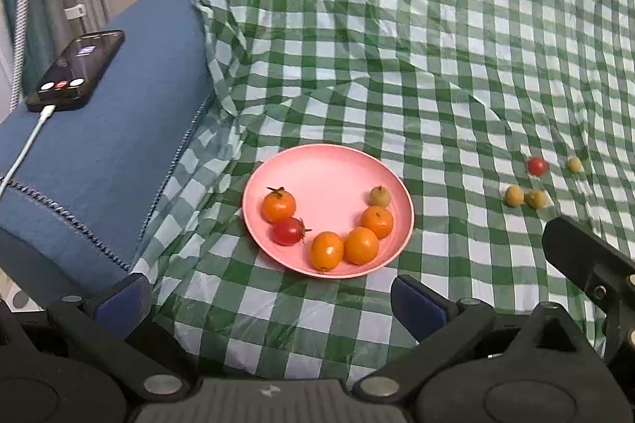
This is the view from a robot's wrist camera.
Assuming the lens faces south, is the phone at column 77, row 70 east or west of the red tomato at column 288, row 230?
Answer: east
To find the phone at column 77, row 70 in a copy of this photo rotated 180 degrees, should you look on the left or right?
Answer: right
